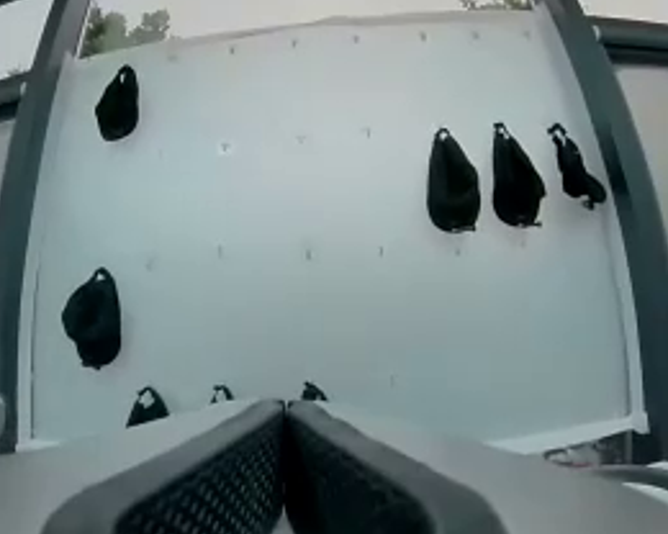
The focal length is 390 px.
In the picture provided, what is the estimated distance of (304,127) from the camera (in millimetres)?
982

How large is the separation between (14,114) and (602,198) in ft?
5.96

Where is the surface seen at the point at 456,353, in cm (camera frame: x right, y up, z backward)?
(28.4, -20.2, -90.4)

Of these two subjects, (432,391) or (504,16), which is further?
(504,16)

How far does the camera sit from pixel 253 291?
0.93 meters

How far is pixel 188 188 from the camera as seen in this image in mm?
963

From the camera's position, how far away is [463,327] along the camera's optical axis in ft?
2.99

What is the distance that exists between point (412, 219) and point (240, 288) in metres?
0.45

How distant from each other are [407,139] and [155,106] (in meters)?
0.73

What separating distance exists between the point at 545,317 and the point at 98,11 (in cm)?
175.3

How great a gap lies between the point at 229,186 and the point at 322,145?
26.4cm

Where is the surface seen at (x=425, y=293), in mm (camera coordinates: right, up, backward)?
(215, -65, -922)

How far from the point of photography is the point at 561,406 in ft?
2.90

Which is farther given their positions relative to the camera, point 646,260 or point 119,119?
point 119,119

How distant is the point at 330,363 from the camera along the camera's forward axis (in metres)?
0.90

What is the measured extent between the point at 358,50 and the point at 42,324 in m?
1.20

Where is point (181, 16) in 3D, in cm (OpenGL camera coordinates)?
(-50.3, 83.5, -107.4)

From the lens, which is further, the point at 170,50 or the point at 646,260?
the point at 170,50

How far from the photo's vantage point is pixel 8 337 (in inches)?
33.03

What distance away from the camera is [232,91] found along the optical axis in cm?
100.1

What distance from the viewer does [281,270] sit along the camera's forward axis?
0.93 meters
